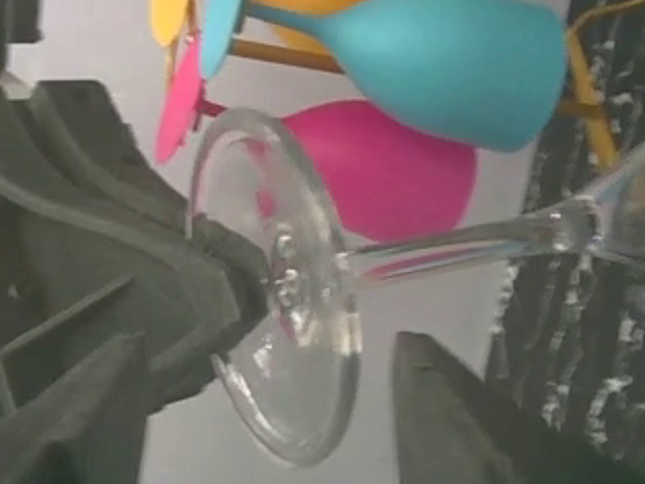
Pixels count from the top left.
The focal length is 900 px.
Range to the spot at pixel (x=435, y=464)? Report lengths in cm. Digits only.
10.8

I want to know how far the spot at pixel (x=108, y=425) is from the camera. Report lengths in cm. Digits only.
10.8

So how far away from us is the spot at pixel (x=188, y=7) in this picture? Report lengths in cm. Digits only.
50.6

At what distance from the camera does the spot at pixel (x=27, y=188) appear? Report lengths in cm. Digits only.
22.5

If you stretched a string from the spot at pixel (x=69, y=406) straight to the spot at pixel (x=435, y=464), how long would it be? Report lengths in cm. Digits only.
4.4

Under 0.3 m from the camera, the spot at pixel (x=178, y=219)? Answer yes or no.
Yes

